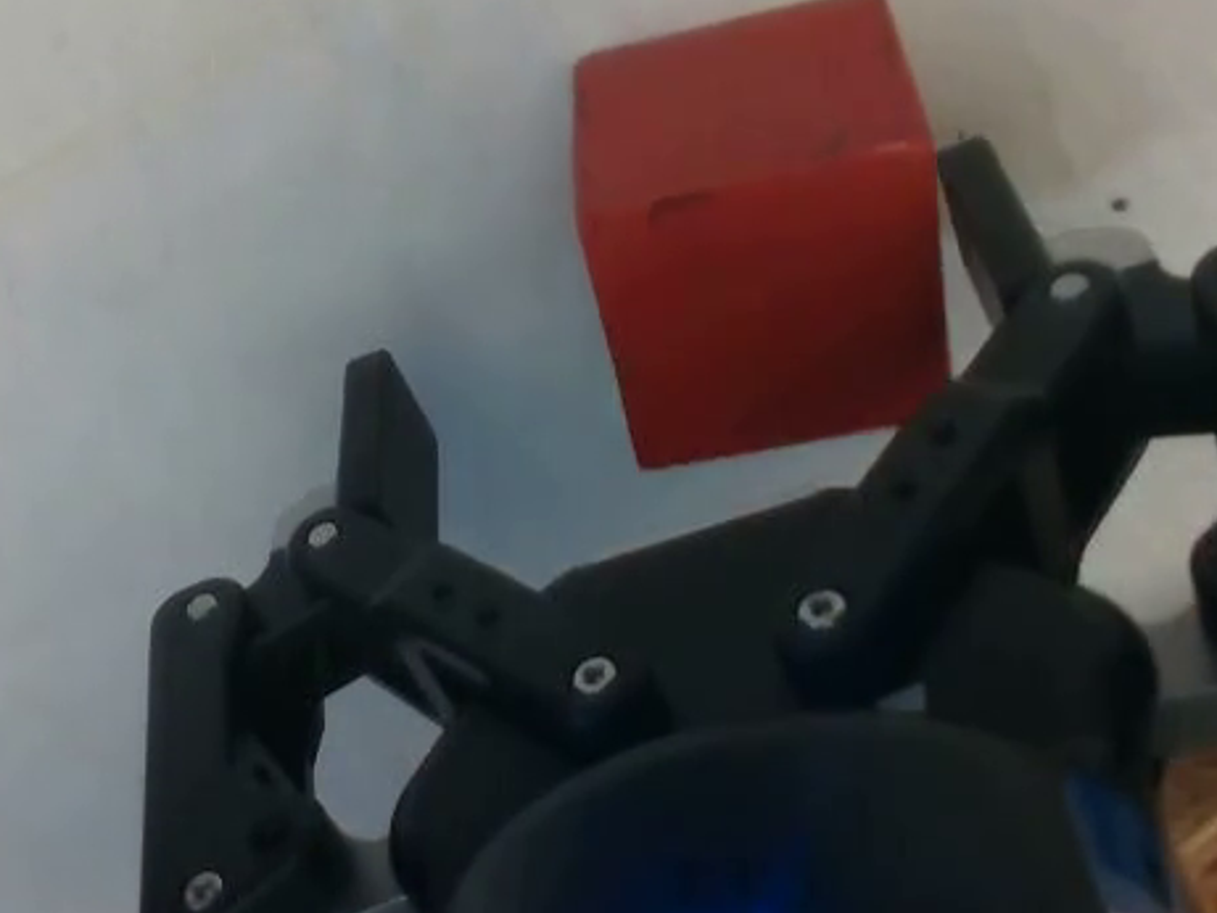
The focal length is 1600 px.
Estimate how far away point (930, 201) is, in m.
0.212
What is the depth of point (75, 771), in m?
0.384
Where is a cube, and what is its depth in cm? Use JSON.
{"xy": [766, 228], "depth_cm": 21.7}
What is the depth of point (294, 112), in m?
0.266
